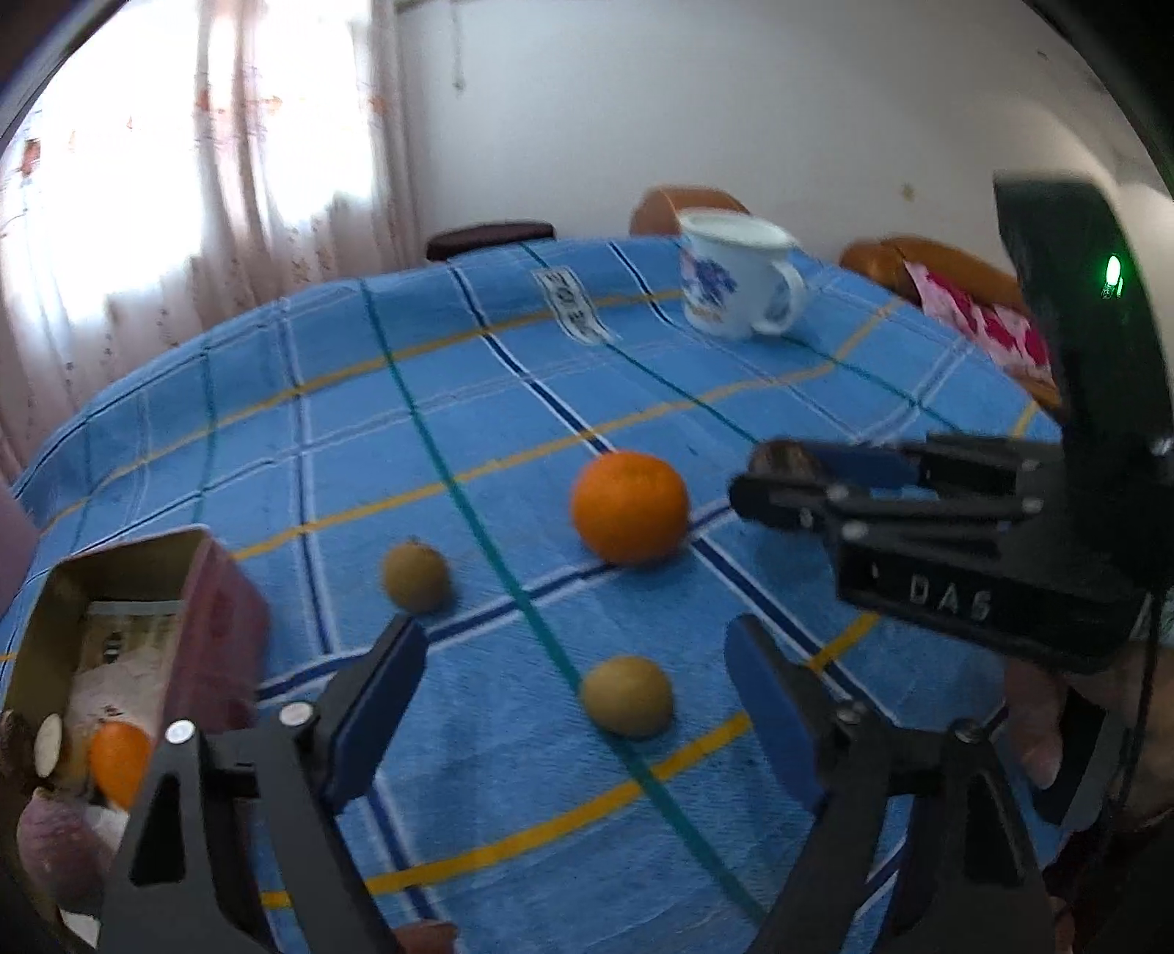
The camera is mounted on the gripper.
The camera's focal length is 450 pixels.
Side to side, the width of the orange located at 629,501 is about 4.4 cm.
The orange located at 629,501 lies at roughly 15.8 cm from the camera.
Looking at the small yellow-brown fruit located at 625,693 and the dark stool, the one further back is the dark stool.
